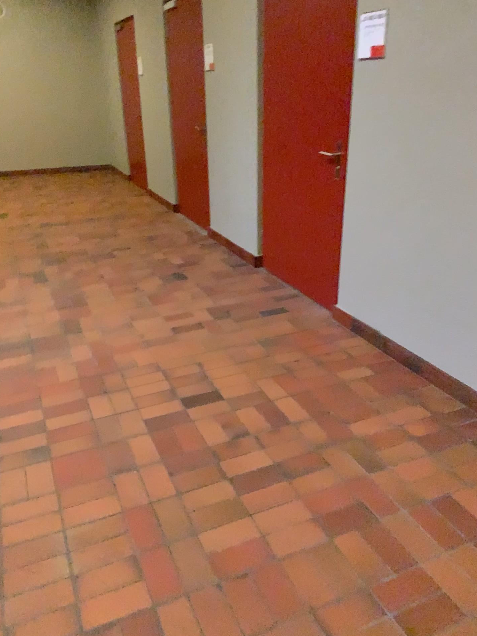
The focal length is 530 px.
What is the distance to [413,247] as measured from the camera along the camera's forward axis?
103 inches

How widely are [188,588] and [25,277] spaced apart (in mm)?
3207

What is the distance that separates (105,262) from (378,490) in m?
3.22

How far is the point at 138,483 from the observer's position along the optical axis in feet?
6.63

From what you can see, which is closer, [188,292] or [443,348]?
[443,348]

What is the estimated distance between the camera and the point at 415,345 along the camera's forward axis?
274 cm

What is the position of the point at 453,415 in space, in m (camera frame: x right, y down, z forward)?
(0.97, 0.44, 2.41)

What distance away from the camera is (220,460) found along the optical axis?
2.14 meters

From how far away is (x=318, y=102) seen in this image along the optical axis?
321 cm

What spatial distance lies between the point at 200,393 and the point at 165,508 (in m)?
0.78

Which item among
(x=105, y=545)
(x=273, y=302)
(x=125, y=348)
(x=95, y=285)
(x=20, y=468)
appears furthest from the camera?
(x=95, y=285)

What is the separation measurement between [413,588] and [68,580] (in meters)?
1.04

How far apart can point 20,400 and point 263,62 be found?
2785mm

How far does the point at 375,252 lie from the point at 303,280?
2.96 feet

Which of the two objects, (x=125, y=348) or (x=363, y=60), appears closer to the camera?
(x=363, y=60)

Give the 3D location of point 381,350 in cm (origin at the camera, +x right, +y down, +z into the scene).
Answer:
(79, 18, 296)

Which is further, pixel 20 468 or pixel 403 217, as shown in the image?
pixel 403 217

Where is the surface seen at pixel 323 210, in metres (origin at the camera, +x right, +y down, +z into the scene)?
(0.54, -0.68, 3.37)

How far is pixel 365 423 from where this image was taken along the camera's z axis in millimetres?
2363

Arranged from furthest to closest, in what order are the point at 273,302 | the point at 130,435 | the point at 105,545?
the point at 273,302 > the point at 130,435 > the point at 105,545

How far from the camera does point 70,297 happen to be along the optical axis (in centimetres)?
379

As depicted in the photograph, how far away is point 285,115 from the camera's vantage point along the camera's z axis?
11.8 ft

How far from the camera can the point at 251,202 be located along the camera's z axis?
4.29 meters
